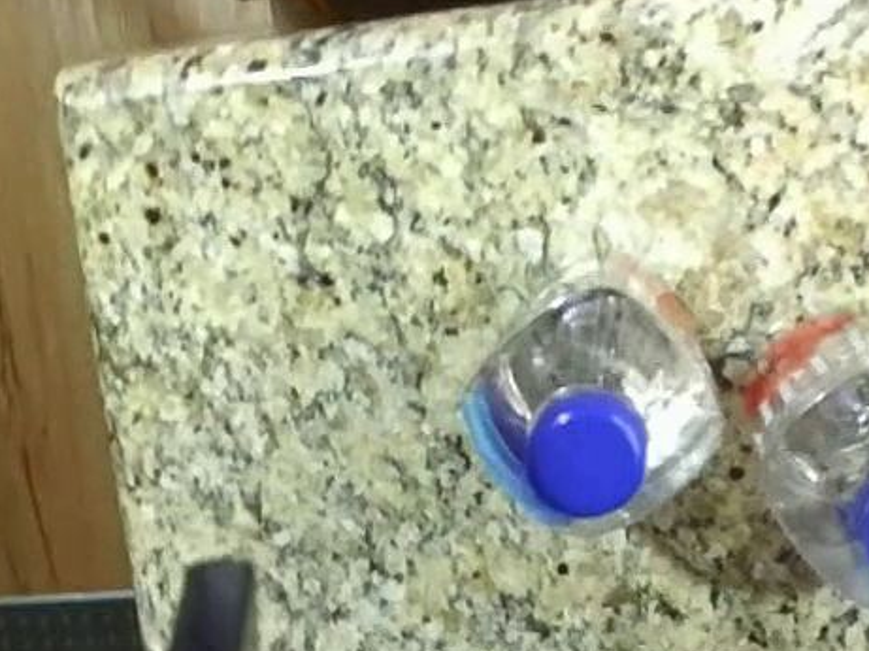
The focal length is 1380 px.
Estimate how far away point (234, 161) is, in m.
0.514
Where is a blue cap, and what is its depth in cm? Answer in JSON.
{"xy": [587, 448], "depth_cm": 33.0}
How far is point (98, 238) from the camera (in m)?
0.529
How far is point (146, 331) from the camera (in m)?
0.535
